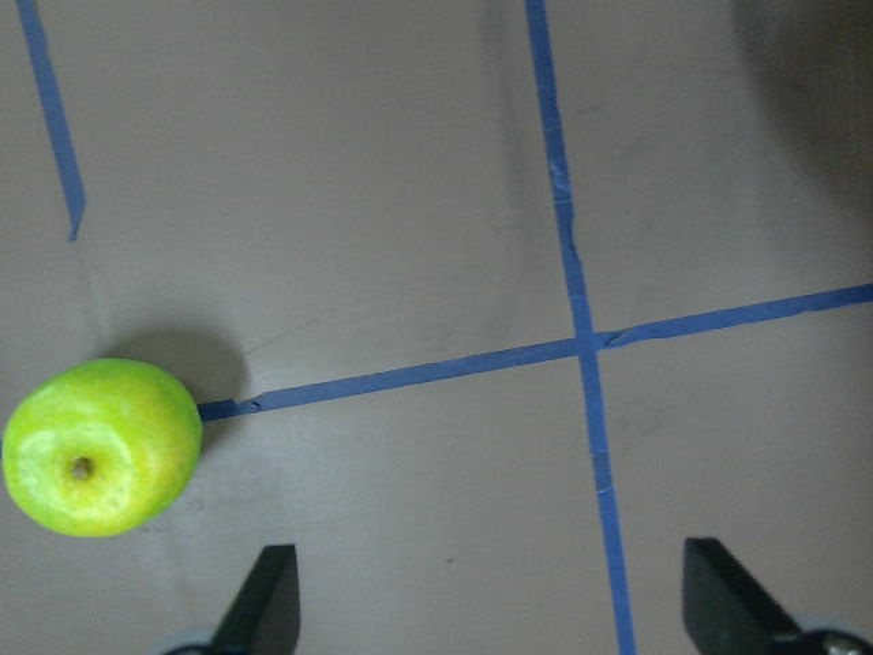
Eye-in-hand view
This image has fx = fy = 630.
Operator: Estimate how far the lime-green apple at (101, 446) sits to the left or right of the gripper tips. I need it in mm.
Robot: Left 158 millimeters.
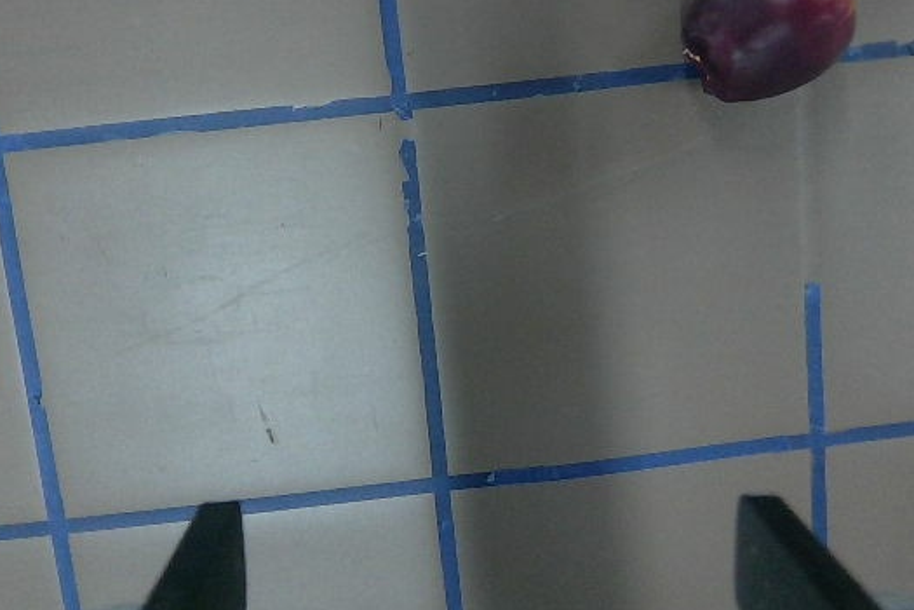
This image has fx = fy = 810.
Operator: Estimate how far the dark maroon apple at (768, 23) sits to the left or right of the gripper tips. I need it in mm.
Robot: Right 165 millimeters.
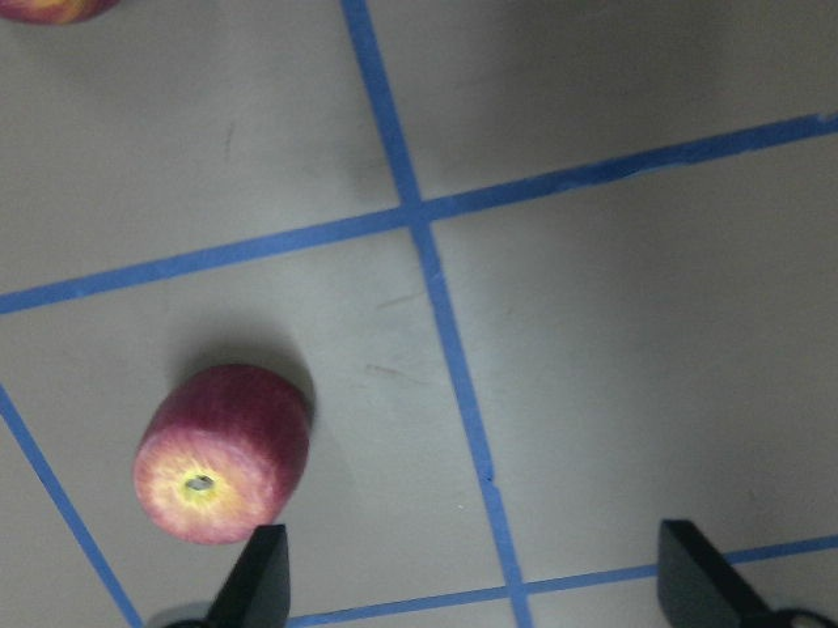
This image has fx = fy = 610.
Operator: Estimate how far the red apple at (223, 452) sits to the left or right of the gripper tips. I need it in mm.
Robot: Left 95 millimeters.
